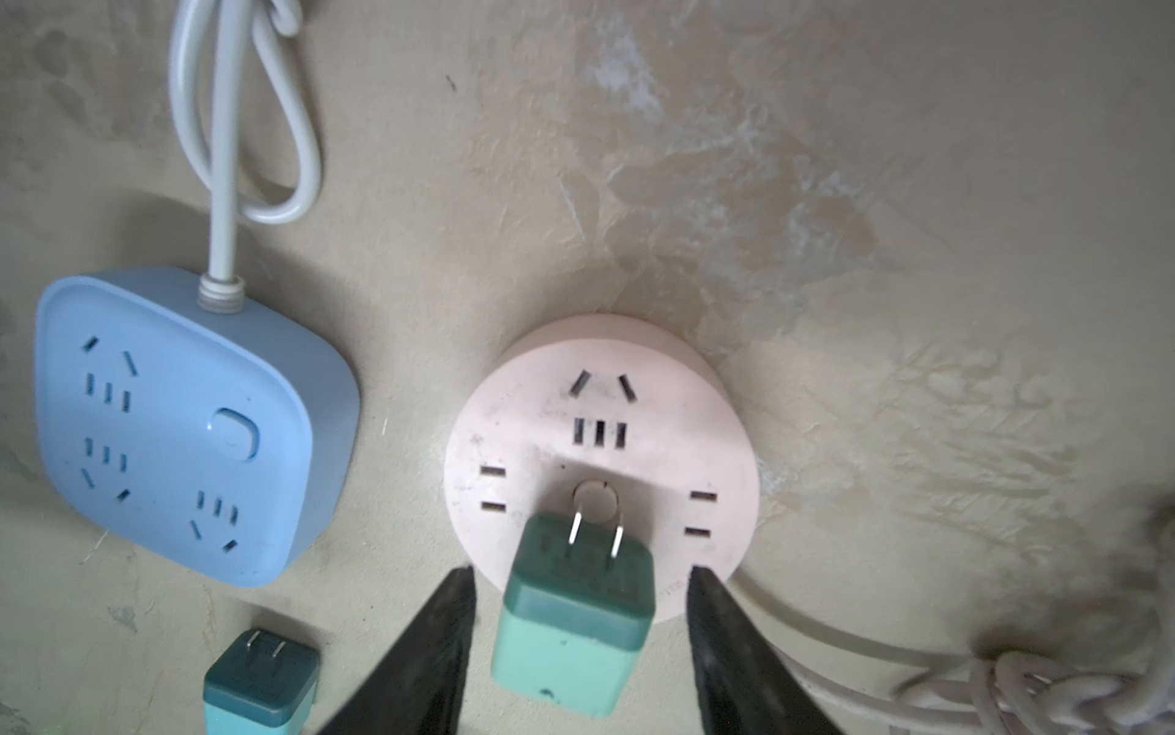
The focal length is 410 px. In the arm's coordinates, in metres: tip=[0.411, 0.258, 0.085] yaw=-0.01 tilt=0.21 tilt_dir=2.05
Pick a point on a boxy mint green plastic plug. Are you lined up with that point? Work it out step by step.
Boxy mint green plastic plug: at (581, 601)
Going straight down, the gripper lands at: (595, 503)
Error right in the image ≈ -0.002 m
Error up in the image ≈ -0.014 m
Image right, in the arm's axes = (cos(yaw), sin(yaw)) = (cos(-0.01), sin(-0.01)) = (1.000, -0.010)
Image up, in the arm's axes = (-sin(yaw), cos(yaw)) = (0.010, 1.000)
Move = error right * image right + error up * image up = -0.002 * (1.000, -0.010) + (-0.014) * (0.010, 1.000) = (-0.002, -0.014) m
Target = tip + move = (0.411, 0.258) + (-0.002, -0.014) = (0.409, 0.244) m
Distance to move = sqrt((-0.002)^2 + (-0.014)^2) = 0.014 m
Lined up (within 0.02 m)? 0.014 < 0.02, so yes
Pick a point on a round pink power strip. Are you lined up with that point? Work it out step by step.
Round pink power strip: at (601, 402)
Going straight down, the gripper lands at: (595, 503)
Error right in the image ≈ 0.001 m
Error up in the image ≈ 0.032 m
Image right, in the arm's axes = (cos(yaw), sin(yaw)) = (cos(-0.01), sin(-0.01)) = (1.000, -0.010)
Image up, in the arm's axes = (-sin(yaw), cos(yaw)) = (0.010, 1.000)
Move = error right * image right + error up * image up = 0.001 * (1.000, -0.010) + 0.032 * (0.010, 1.000) = (0.001, 0.032) m
Target = tip + move = (0.411, 0.258) + (0.001, 0.032) = (0.412, 0.290) m
Distance to move = sqrt(0.001^2 + 0.032^2) = 0.032 m
Lined up (within 0.02 m)? 0.032 >= 0.02, so no
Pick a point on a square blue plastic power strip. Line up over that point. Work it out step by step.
Square blue plastic power strip: at (197, 411)
Going straight down, the gripper lands at: (595, 503)
Error right in the image ≈ -0.131 m
Error up in the image ≈ 0.023 m
Image right, in the arm's axes = (cos(yaw), sin(yaw)) = (cos(-0.01), sin(-0.01)) = (1.000, -0.010)
Image up, in the arm's axes = (-sin(yaw), cos(yaw)) = (0.010, 1.000)
Move = error right * image right + error up * image up = -0.131 * (1.000, -0.010) + 0.023 * (0.010, 1.000) = (-0.131, 0.024) m
Target = tip + move = (0.411, 0.258) + (-0.131, 0.024) = (0.280, 0.282) m
Distance to move = sqrt((-0.131)^2 + 0.024^2) = 0.133 m
Lined up before moving (within 0.02 m)? 0.133 >= 0.02, so no
